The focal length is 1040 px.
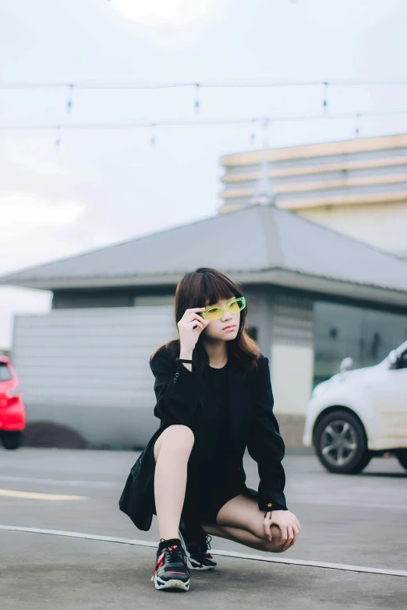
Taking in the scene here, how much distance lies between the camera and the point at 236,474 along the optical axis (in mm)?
4531

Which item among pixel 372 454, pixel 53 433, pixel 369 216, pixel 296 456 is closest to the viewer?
pixel 372 454

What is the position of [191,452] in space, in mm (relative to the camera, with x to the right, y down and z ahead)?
(-51, 621, 4391)

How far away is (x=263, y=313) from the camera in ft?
62.1

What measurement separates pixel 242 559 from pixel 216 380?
1.07m

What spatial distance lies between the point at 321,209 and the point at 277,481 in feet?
127

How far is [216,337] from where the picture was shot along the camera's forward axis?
4457 mm

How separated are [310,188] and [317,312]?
24.4 meters

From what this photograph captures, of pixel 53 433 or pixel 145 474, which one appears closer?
pixel 145 474

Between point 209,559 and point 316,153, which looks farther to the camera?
point 316,153

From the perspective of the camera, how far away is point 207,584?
4305 mm

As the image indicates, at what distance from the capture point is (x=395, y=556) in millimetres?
5328

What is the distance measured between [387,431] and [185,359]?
769cm

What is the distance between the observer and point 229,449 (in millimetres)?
4496

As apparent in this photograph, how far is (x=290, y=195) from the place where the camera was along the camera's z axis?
45.3 metres

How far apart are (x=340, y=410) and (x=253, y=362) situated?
7.73 m

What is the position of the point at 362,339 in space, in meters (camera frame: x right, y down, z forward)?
(3.28, 0.71, 21.55)

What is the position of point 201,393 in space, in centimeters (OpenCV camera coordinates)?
(-1, 37, 440)

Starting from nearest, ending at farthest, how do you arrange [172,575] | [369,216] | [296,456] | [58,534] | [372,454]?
[172,575] → [58,534] → [372,454] → [296,456] → [369,216]

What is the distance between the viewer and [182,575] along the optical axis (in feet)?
13.3

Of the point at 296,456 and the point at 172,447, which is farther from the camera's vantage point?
the point at 296,456

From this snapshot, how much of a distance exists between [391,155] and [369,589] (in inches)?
1522

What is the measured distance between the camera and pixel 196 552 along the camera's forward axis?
4645 mm
